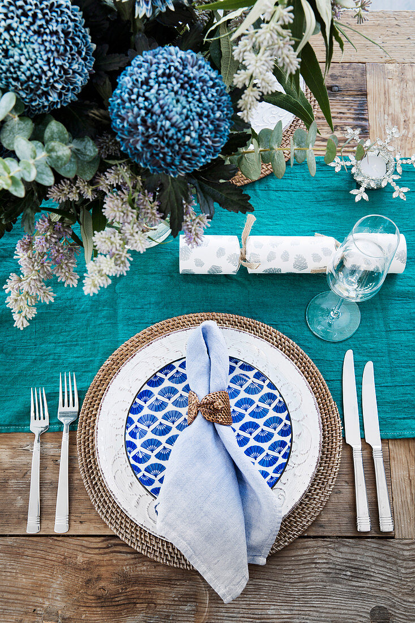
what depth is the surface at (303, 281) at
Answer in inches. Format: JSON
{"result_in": 30.1}
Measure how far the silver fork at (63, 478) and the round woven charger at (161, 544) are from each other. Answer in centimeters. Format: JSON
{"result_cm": 15.6}
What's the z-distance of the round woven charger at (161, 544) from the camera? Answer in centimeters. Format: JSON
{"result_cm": 68.1}
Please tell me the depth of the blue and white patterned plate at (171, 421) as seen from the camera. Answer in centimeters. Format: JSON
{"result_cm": 69.5}
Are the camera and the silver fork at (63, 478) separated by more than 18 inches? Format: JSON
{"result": true}
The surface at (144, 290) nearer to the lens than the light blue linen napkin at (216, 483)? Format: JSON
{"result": false}
